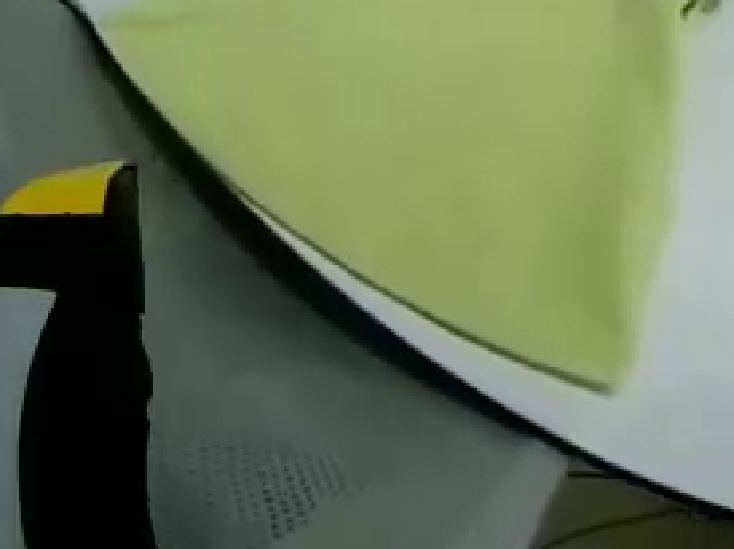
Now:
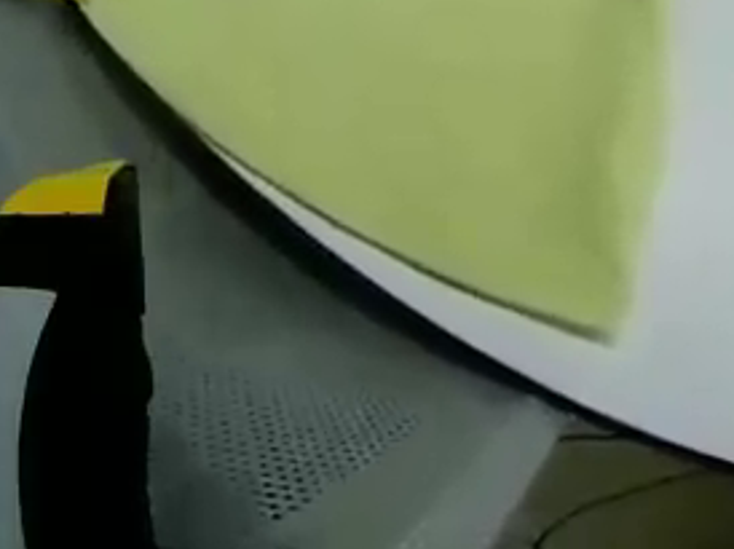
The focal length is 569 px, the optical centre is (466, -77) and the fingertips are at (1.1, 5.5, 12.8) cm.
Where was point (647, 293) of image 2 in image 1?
[650, 346]
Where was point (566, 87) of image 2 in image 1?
[581, 157]
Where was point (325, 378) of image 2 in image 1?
[329, 409]
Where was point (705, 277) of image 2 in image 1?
[707, 329]
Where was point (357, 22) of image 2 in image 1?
[382, 83]
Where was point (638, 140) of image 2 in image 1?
[647, 210]
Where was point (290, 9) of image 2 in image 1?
[317, 64]
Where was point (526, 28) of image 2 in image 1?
[545, 99]
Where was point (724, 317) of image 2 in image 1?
[723, 367]
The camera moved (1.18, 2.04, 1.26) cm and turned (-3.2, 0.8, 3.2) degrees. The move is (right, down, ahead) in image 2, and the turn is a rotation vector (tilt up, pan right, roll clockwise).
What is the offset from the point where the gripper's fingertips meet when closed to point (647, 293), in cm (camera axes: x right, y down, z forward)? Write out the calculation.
Same point in image 1: (650, 346)
Lens distortion: too large to triangulate
Estimated depth ≈ 17.5 cm
Right of the camera ≈ 6.9 cm
Down from the camera ≈ 14.1 cm
Offset = (right, down, depth) - fingertips = (6.9, 14.1, 17.5) - (1.1, 5.5, 12.8) = (5.8, 8.6, 4.7) cm
Between the fingers? no
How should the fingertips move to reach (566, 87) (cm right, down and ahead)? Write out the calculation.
Same point in image 1: (581, 157)
Lens distortion: too large to triangulate
Estimated depth ≈ 24.7 cm
Right of the camera ≈ 4.5 cm
Down from the camera ≈ 7.4 cm
Offset = (right, down, depth) - fingertips = (4.5, 7.4, 24.7) - (1.1, 5.5, 12.8) = (3.4, 1.9, 11.9) cm
Between the fingers? no
